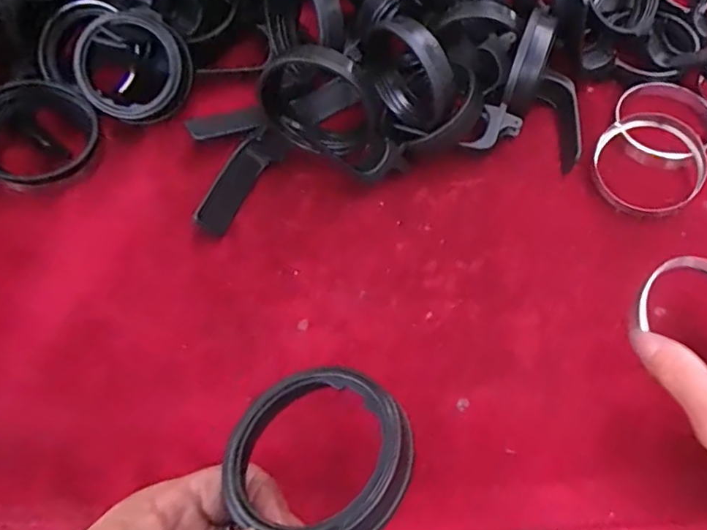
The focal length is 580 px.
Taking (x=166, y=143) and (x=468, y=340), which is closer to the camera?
(x=468, y=340)

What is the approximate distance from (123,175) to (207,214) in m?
0.082

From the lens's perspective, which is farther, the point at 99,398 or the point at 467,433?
the point at 99,398

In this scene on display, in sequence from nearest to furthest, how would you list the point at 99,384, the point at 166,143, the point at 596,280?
1. the point at 596,280
2. the point at 99,384
3. the point at 166,143

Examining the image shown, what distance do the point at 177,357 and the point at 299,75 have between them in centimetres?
20.1

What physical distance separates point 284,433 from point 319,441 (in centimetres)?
1.9

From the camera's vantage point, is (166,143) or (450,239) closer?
(450,239)

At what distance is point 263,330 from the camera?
1.167ft

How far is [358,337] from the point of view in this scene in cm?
34.1

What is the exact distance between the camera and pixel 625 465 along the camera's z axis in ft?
0.903

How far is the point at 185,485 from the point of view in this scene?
0.249m

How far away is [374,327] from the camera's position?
0.342m

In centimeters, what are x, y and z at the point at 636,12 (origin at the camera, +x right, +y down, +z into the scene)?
(22.0, -19.8, 41.1)

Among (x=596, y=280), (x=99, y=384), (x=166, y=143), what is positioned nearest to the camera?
(x=596, y=280)

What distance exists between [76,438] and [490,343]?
0.231 metres

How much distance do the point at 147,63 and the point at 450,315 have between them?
0.918ft

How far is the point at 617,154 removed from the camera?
1.213 feet

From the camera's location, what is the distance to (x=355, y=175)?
0.390 m

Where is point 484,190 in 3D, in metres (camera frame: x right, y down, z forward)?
(0.089, -0.050, 0.376)

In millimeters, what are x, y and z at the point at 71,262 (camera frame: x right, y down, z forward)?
(-173, -2, 411)

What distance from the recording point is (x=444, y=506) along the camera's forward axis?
0.920 ft

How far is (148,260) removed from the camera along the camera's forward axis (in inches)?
15.59

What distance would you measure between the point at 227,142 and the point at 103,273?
0.375ft
